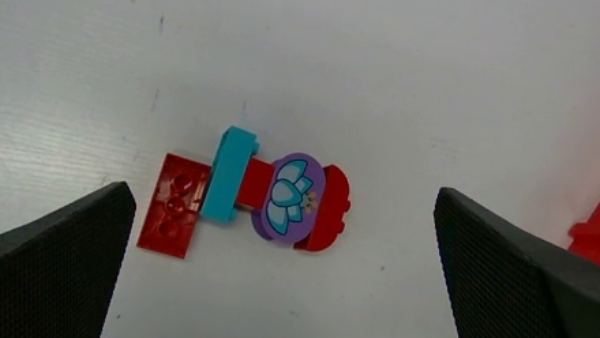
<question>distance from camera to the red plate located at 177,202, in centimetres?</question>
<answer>around 35.6 cm</answer>
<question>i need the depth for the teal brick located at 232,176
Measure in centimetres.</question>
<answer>around 35.6 cm</answer>
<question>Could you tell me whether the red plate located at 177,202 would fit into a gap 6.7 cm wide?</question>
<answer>yep</answer>
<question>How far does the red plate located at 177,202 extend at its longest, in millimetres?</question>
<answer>around 63 mm</answer>
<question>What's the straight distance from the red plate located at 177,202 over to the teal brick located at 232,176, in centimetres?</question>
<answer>around 4.0 cm</answer>
